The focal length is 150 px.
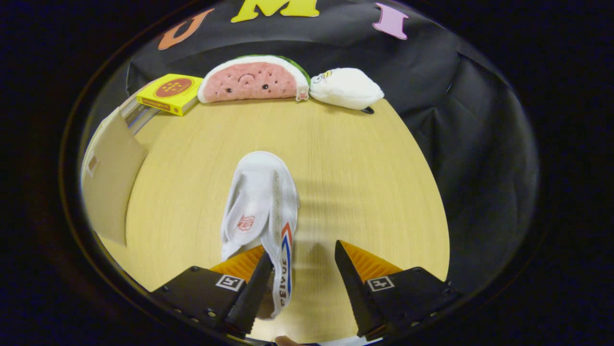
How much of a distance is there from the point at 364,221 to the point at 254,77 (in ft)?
1.351

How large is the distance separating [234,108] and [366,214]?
402 mm

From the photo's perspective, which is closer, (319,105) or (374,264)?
(374,264)

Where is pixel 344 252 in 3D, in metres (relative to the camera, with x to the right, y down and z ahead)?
(0.029, 0.077, 0.120)

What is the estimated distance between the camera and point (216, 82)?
25.4 centimetres

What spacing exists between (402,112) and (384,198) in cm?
70.6

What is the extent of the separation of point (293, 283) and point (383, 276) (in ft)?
0.402

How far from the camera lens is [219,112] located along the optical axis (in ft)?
1.018

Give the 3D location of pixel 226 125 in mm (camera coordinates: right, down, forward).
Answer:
(-188, -127, 286)

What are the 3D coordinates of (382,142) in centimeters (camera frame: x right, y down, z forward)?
(16.8, -9.1, 33.2)

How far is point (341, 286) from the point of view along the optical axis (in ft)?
0.481

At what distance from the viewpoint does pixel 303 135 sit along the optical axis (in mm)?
301

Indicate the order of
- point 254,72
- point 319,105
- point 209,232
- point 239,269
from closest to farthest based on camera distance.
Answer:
point 239,269 < point 209,232 < point 254,72 < point 319,105

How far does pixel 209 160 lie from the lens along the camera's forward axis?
0.228 m

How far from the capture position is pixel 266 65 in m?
0.261

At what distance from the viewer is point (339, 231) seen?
0.199 m

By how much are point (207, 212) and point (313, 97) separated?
39.4 cm

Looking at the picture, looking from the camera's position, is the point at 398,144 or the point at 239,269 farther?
the point at 398,144

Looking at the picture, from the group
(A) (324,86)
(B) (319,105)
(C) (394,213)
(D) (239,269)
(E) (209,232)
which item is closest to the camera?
(D) (239,269)

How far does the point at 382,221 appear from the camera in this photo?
0.218m

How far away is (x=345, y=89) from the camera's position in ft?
1.006

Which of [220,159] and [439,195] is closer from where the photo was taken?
[220,159]
